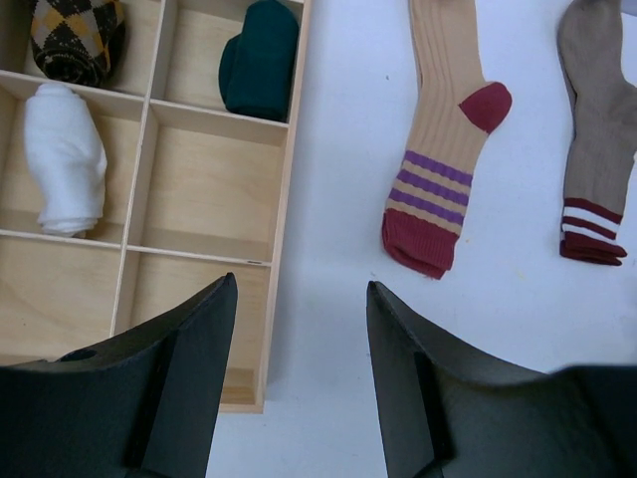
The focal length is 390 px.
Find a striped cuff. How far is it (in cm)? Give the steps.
Location: (589, 226)
Edges: (591, 262), (598, 205)
Span in the image = sqrt((598 - 591)**2 + (262 - 205)**2) = 57 px
True span ~ 6.3 cm
Distance from the camera = focal length * true span / span in the image = 390 * 6.3 / 57 = 43.1 cm
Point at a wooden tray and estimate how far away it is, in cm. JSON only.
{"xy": [197, 174], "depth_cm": 33.7}
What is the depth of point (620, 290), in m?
0.432
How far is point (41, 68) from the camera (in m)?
0.283
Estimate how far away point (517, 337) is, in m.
0.400
